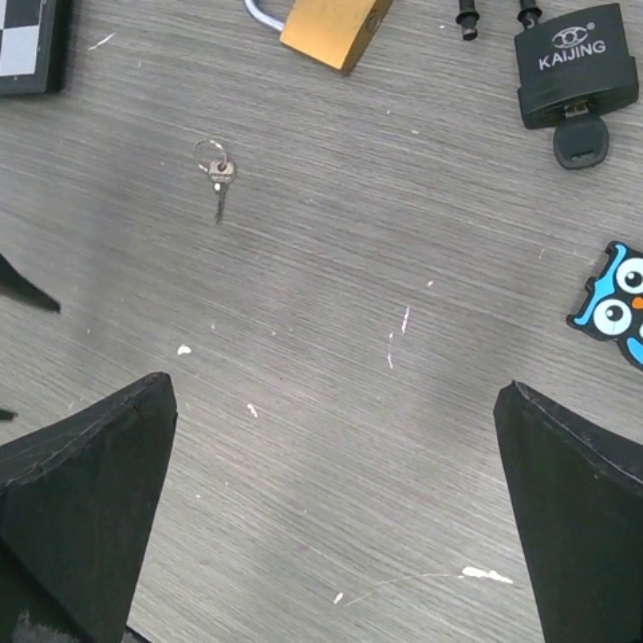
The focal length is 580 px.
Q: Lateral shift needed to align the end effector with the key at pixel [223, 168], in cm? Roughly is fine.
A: 8cm to the left.
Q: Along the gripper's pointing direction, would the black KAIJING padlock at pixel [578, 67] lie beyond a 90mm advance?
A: Yes.
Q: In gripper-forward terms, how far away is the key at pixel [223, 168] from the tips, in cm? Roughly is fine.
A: Roughly 24cm.
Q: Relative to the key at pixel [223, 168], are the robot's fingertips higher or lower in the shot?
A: Lower.
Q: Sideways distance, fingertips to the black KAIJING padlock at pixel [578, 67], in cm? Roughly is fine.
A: 12cm to the right.
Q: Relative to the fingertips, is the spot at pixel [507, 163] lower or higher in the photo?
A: Higher.
